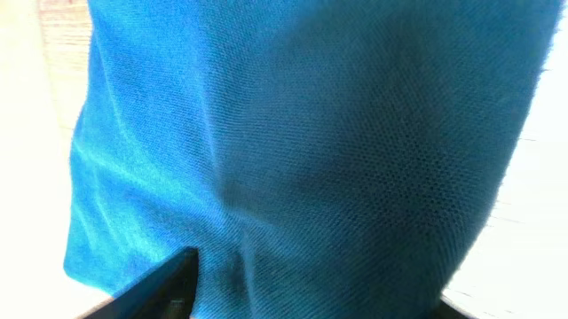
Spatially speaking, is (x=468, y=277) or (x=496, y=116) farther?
(x=468, y=277)

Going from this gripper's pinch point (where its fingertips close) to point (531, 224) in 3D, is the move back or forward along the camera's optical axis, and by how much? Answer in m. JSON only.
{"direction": "forward", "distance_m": 0.039}

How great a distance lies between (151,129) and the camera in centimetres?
12.3

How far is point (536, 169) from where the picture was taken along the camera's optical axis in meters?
0.128

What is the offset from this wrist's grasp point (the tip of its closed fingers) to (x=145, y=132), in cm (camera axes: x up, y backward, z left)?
(4.6, -3.0, 6.0)

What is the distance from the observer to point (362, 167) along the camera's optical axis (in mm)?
72

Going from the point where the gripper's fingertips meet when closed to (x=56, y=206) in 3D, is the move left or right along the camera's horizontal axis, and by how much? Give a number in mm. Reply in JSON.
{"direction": "left", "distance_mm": 311}

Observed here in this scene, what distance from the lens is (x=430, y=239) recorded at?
64 mm

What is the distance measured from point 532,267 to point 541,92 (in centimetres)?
8.3

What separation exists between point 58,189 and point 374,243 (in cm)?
45.1

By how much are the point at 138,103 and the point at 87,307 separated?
1.500 ft

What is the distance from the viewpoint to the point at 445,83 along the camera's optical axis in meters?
0.068

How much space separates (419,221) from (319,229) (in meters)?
0.023

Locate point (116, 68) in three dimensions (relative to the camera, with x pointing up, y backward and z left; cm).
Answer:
(4.3, -13.4, 7.9)

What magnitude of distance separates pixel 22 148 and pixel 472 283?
0.482m

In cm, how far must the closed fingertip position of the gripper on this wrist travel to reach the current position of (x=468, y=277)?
12.0

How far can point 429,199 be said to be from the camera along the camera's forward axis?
0.213 feet

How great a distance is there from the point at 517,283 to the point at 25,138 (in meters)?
0.494

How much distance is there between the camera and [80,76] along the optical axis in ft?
1.008

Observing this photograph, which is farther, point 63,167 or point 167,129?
point 63,167

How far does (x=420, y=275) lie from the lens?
2.50 inches

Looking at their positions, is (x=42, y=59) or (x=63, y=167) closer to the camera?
(x=42, y=59)

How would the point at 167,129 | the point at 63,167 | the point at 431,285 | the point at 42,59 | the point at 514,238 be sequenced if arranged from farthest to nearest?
the point at 63,167 > the point at 42,59 > the point at 514,238 > the point at 167,129 > the point at 431,285

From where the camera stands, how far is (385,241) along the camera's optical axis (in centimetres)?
6.7

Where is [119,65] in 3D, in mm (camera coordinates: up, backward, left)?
(44, -133, 77)

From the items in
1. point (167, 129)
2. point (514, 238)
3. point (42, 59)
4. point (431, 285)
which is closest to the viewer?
point (431, 285)

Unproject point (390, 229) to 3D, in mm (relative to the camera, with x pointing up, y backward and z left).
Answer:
(-16, -67, -25)
